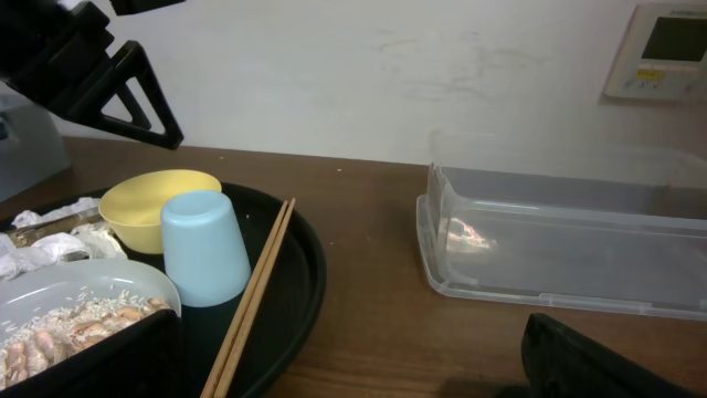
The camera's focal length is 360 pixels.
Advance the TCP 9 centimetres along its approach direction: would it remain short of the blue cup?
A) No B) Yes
B)
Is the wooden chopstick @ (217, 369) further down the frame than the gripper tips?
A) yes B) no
A)
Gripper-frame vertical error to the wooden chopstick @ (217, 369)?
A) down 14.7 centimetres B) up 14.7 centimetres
A)
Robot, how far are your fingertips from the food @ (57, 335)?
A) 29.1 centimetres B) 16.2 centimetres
A)
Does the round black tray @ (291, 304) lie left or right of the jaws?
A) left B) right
A)
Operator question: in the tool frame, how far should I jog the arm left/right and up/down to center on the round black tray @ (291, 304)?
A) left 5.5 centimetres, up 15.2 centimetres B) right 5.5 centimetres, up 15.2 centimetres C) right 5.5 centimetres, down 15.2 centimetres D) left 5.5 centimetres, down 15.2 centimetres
D)
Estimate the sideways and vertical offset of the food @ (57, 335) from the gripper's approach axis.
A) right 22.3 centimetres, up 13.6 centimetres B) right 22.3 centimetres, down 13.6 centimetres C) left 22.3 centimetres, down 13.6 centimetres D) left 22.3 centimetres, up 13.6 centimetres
C)
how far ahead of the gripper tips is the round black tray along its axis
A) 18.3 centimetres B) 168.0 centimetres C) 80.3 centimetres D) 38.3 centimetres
A)
